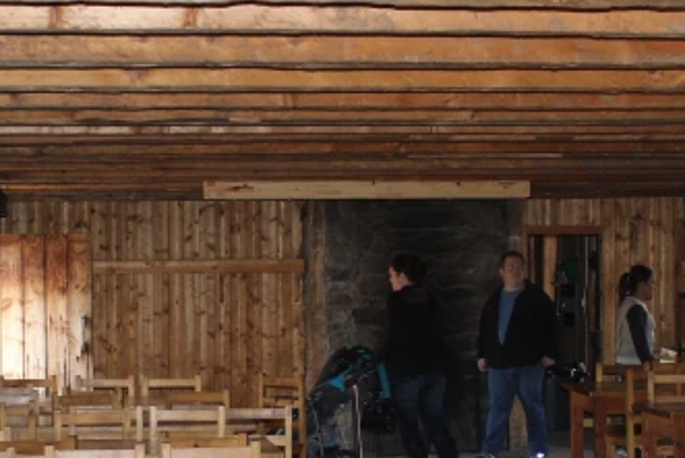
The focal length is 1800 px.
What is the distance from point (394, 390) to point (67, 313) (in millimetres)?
4803

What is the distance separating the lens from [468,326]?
684 inches

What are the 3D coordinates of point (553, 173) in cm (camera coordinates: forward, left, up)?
(1372, -160, 42)

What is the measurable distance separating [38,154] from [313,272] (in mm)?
5955

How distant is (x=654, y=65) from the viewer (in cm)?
738

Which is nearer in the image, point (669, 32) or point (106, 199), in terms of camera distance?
point (669, 32)

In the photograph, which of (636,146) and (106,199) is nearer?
(636,146)

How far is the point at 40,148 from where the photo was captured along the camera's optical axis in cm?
1114

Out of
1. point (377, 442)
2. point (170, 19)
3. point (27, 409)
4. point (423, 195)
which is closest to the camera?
point (170, 19)

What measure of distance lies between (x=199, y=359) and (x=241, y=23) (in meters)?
11.4

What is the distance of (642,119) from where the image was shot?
9.33 m

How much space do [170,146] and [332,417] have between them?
141 inches

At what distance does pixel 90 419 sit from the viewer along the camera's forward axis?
10256mm

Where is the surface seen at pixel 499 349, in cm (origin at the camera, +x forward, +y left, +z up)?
(1539, -135, -103)

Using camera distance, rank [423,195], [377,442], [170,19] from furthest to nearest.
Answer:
[377,442] → [423,195] → [170,19]

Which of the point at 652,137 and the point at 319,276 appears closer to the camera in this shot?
the point at 652,137

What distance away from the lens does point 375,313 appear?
56.6 feet

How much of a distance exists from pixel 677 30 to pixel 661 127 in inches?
141

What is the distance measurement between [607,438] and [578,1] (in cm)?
811

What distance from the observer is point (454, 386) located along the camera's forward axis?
57.6ft

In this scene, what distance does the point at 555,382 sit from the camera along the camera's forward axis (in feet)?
65.9

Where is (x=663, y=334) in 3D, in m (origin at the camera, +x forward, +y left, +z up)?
(18.35, -3.26, -1.08)

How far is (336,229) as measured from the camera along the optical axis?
17.1 metres
